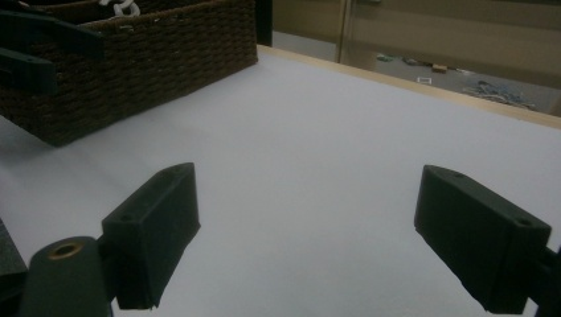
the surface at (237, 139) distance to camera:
355 millimeters
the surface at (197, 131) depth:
370 millimeters
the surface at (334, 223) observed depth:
248 millimeters
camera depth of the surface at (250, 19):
512 millimeters
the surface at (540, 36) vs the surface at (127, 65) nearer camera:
the surface at (127, 65)
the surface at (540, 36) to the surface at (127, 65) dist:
1546 millimeters
